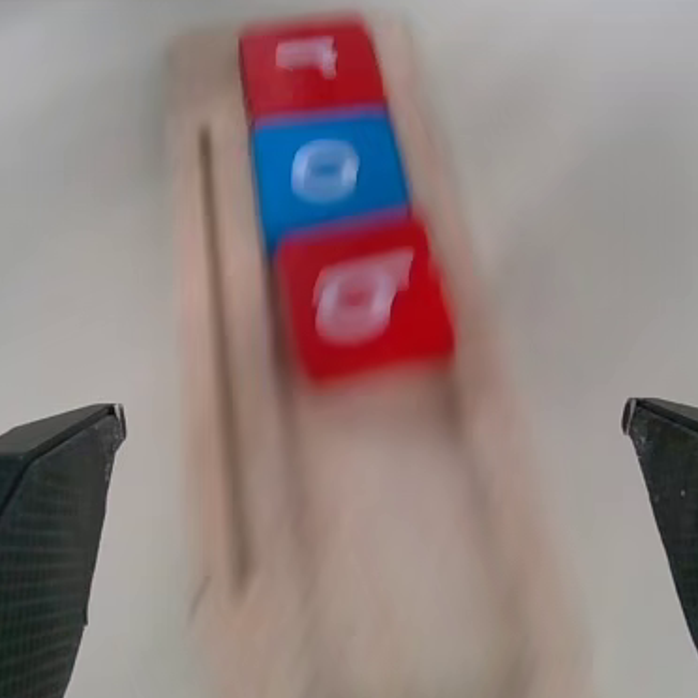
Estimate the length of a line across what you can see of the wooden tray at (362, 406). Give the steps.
Real size ≈ 6.7 cm
Endpoints: (187, 438), (509, 380)
Size in pixels = √((509 - 187)² + (438 - 380)²) = 327 px
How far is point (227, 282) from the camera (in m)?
0.165
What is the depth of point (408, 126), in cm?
18.5
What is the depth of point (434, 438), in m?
0.150
